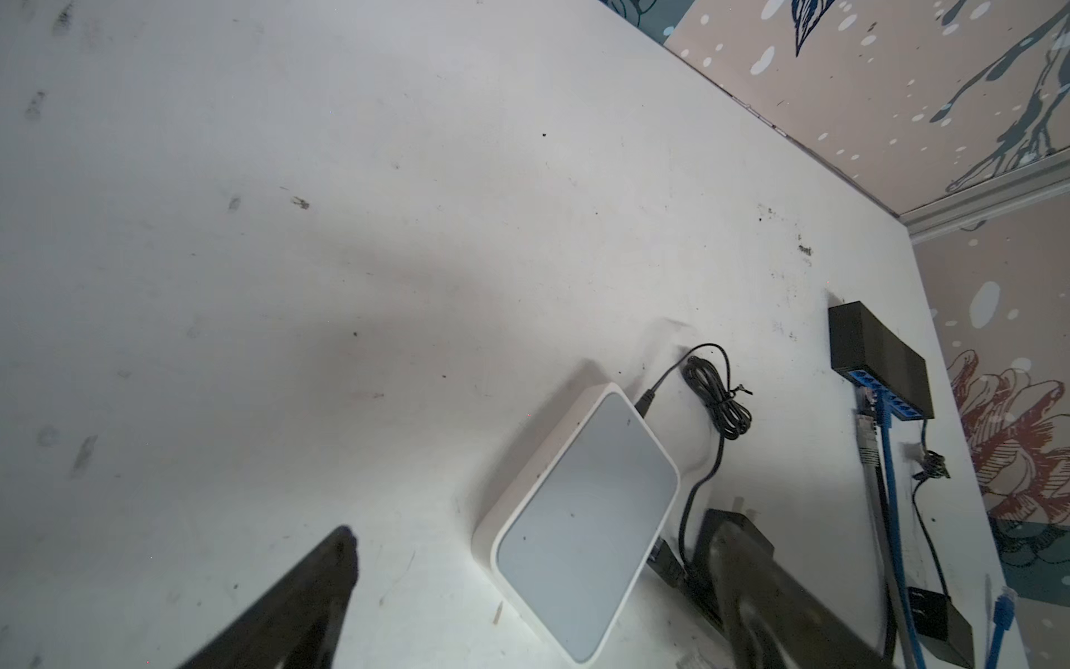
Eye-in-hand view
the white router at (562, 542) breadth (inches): 4
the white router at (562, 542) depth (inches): 7
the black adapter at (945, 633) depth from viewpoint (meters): 0.31
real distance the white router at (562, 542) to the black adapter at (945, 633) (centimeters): 38
